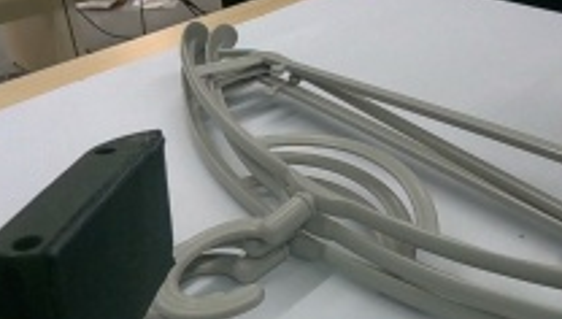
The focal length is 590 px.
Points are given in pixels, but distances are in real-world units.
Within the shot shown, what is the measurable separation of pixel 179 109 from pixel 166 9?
181.5cm

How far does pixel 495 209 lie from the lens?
1.070 ft

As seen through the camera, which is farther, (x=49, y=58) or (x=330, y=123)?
(x=49, y=58)

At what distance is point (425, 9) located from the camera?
0.60 meters

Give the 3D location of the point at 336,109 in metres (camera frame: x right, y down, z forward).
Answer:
(0.039, -0.035, 0.403)

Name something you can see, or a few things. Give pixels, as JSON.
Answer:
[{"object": "hangers", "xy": [379, 204]}]

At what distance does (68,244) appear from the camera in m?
0.07

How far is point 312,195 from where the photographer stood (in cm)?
29.1

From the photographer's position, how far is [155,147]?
3.87 inches

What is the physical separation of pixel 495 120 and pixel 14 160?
0.33 m

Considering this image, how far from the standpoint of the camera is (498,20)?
567 millimetres

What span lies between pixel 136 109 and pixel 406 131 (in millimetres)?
208

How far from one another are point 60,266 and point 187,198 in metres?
0.29

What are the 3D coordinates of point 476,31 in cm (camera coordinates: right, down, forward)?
(19.1, -12.5, 54.7)

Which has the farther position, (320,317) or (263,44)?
(263,44)

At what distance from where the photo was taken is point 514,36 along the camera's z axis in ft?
1.74

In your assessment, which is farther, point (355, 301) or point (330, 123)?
point (330, 123)

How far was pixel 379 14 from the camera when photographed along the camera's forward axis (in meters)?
0.59
